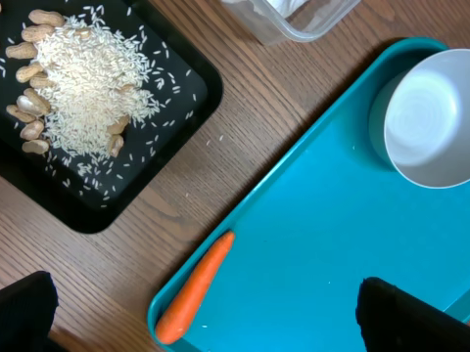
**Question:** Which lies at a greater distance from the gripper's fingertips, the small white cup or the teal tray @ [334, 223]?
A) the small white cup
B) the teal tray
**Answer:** A

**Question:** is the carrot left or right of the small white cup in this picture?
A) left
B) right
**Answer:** A

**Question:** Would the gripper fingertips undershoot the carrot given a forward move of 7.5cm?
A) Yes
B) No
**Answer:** A

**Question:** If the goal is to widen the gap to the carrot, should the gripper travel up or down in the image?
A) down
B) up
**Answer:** B

